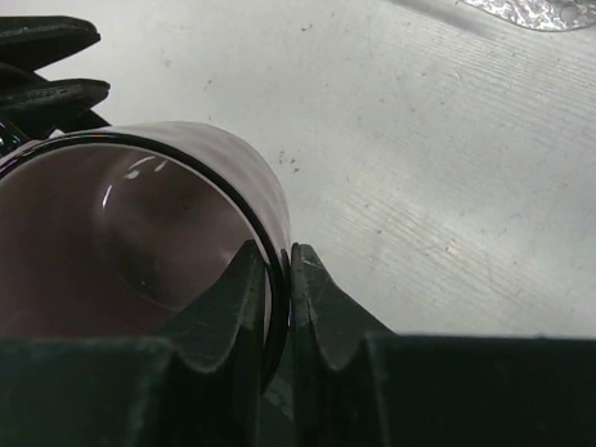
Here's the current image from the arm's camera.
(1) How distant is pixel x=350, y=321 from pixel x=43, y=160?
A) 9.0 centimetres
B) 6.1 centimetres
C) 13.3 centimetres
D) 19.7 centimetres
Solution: A) 9.0 centimetres
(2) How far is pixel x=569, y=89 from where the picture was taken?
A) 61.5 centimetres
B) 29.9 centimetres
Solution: B) 29.9 centimetres
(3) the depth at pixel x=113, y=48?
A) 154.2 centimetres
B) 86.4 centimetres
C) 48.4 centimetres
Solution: C) 48.4 centimetres
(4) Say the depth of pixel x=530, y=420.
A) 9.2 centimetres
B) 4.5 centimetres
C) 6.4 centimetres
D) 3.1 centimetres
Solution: D) 3.1 centimetres
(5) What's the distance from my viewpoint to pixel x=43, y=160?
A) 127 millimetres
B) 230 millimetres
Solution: A) 127 millimetres
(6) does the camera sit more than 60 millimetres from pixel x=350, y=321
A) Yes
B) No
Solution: A) Yes
